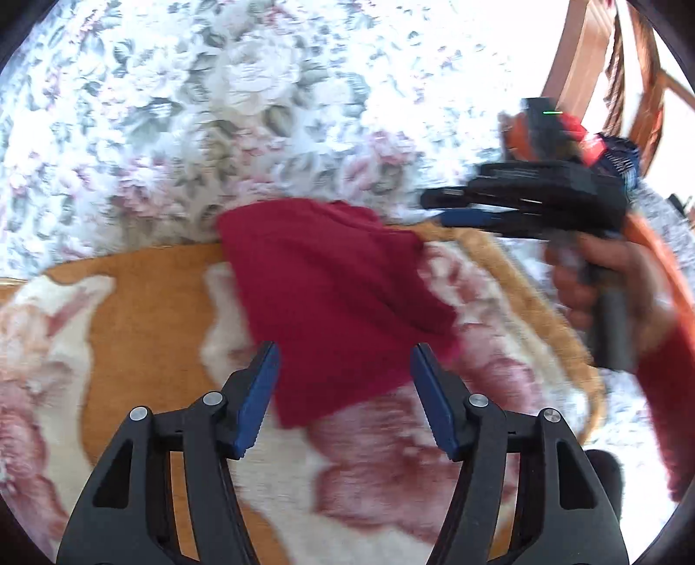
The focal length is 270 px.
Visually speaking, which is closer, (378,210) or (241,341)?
(241,341)

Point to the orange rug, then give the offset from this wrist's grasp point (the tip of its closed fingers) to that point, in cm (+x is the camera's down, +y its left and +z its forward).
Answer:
(143, 304), offset (-1.3, 21.9, 10.2)

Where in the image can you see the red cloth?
(339,304)

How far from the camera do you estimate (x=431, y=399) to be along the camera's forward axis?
0.087m

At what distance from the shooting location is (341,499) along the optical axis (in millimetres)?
147

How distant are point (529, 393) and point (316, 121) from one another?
1.456ft

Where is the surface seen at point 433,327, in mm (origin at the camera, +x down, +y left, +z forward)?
(43, -91, 259)

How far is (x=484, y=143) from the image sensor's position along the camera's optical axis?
44.1 centimetres

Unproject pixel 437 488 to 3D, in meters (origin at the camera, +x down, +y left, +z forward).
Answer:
(0.164, -0.075, 0.159)

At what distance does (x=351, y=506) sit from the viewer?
0.470 feet

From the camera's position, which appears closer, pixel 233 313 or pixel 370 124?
pixel 233 313

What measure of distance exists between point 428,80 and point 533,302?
41.2 centimetres

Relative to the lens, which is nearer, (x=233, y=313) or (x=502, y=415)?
(x=502, y=415)

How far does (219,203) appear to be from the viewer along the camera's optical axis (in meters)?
0.310

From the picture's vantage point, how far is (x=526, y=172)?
0.431 feet

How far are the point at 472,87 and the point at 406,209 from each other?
0.310 meters

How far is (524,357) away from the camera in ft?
0.915

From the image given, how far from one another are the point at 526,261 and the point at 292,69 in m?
0.463

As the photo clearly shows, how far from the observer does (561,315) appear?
11.92 inches
